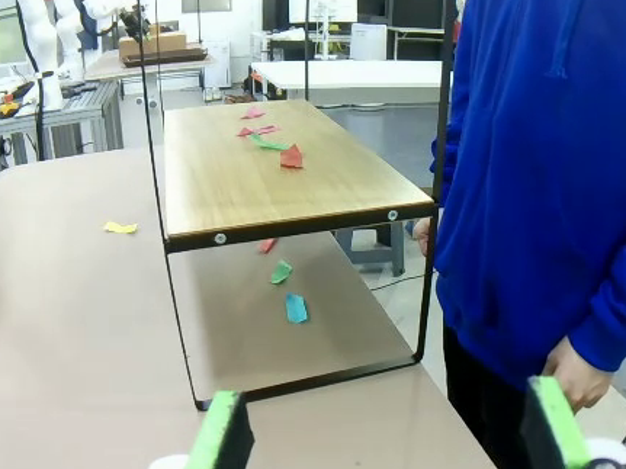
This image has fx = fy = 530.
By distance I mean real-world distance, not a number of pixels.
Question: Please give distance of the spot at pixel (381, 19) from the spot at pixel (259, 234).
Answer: 677.5 centimeters.

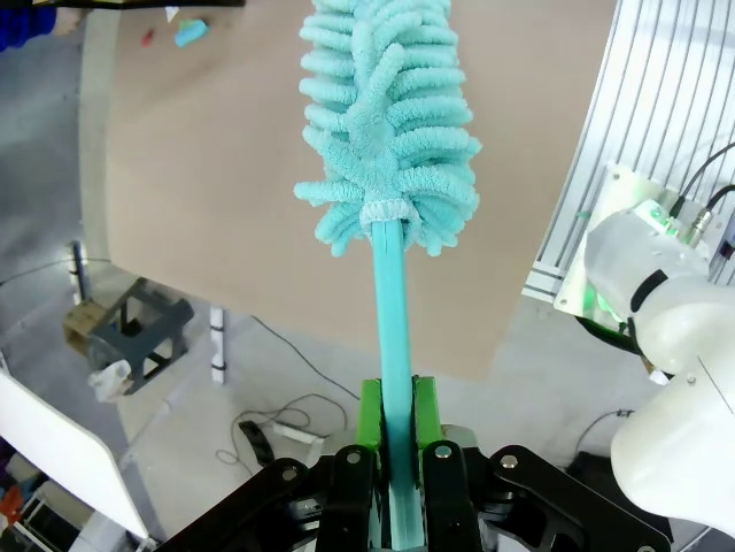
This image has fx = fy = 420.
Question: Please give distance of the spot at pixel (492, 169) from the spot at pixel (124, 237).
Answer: 52.6 centimeters.

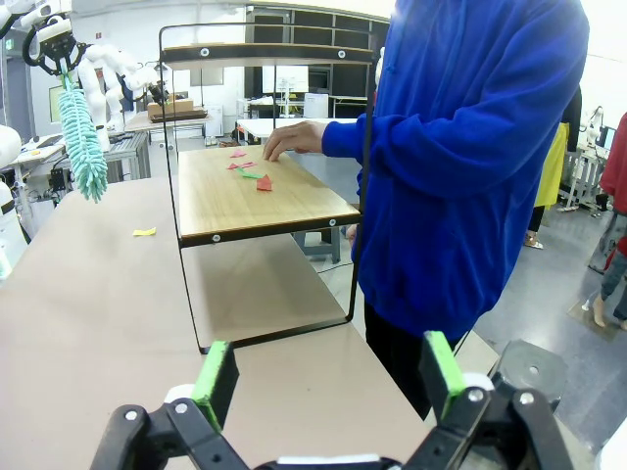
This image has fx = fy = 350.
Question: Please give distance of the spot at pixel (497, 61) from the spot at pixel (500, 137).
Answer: 9.6 centimeters.

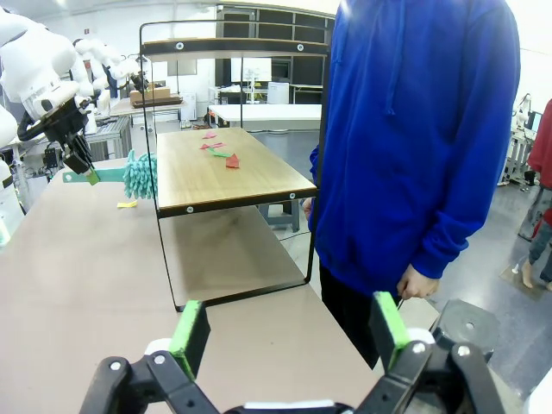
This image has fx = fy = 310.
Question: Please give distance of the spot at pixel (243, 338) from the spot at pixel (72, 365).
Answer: 23.3 centimeters.

